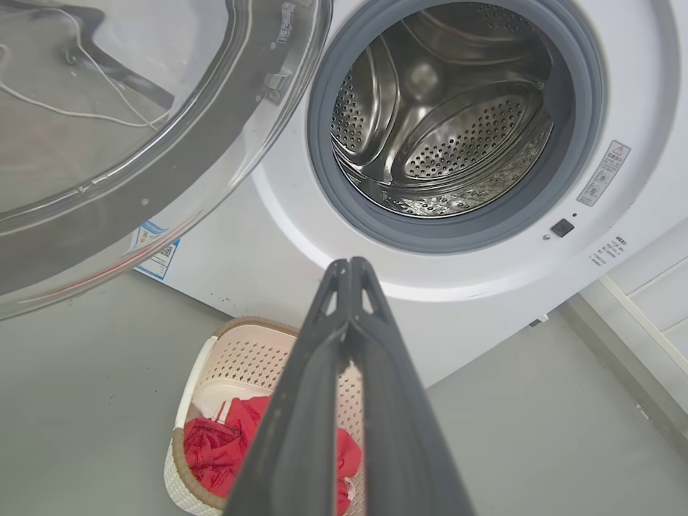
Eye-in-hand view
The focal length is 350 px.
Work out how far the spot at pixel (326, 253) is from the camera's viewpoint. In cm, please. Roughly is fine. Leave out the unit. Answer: 54
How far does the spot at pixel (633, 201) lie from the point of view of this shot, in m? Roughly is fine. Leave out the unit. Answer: 0.41
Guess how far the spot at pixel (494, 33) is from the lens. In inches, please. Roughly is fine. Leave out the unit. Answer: 25
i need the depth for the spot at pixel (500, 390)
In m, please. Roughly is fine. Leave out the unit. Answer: 0.98
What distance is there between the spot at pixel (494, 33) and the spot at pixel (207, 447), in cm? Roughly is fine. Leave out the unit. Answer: 83
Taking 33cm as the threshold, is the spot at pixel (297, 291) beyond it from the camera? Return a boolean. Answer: true
